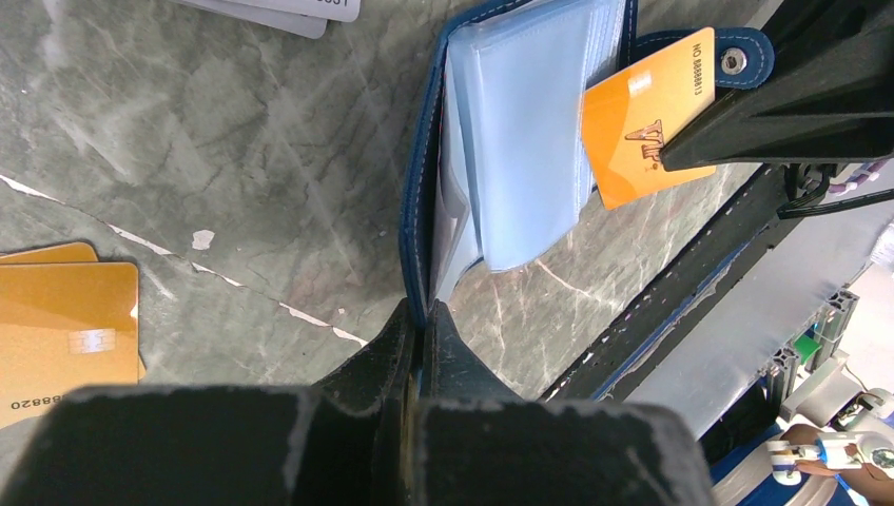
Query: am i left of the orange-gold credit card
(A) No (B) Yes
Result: (B) Yes
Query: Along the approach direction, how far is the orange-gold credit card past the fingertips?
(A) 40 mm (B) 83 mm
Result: (B) 83 mm
